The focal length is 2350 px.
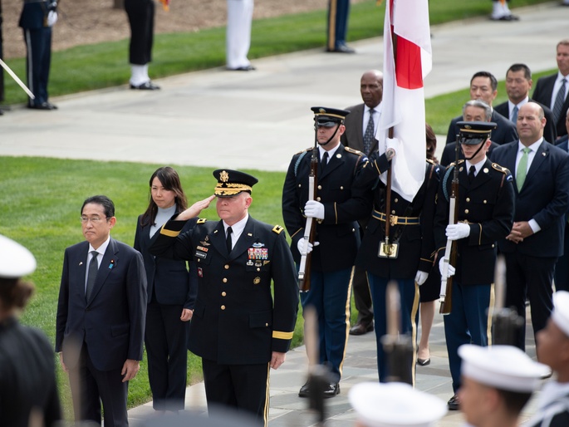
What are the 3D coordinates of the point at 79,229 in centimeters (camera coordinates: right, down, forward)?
(-225, 18, 2579)

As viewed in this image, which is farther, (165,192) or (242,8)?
(242,8)

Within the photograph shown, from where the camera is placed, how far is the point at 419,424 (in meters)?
7.40

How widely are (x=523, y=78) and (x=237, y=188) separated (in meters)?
7.17

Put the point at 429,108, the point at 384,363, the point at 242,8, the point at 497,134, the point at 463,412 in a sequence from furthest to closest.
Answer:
the point at 242,8
the point at 429,108
the point at 497,134
the point at 384,363
the point at 463,412

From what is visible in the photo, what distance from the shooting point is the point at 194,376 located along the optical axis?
61.5 feet

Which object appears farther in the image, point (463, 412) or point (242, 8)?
point (242, 8)

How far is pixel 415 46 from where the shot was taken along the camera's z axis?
18.7 metres

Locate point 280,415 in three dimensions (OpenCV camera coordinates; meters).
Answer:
(-0.03, 1.47, 17.10)

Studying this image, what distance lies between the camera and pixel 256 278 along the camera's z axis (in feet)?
49.0

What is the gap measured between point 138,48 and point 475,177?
22748 millimetres

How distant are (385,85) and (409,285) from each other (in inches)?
68.1

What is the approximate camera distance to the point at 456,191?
17392 mm

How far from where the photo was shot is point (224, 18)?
2222 inches

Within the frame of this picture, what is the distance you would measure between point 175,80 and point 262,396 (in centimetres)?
2806

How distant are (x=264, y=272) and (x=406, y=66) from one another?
4155 millimetres

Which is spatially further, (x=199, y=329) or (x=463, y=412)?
(x=199, y=329)

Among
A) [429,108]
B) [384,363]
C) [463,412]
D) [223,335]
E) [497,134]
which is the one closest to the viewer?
[463,412]

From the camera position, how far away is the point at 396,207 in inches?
714

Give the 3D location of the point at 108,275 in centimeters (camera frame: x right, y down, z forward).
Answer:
(-112, 39, 1493)

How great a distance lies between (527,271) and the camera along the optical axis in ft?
61.9

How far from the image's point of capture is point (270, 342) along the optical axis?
592 inches

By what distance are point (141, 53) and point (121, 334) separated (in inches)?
999
